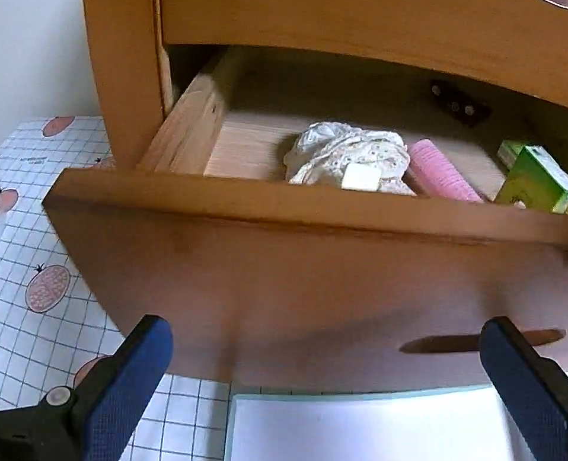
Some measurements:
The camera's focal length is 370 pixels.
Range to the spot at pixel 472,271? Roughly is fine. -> The spot at pixel 472,271 sits 11 centimeters from the camera.
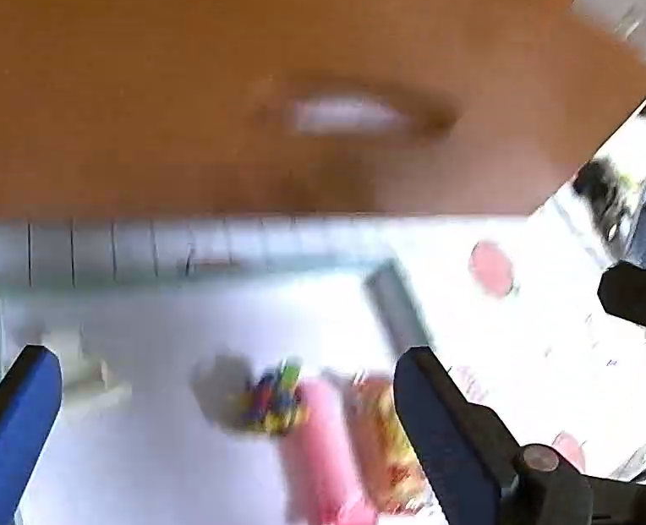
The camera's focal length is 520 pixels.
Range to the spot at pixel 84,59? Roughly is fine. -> The spot at pixel 84,59 sits 13 centimeters from the camera.
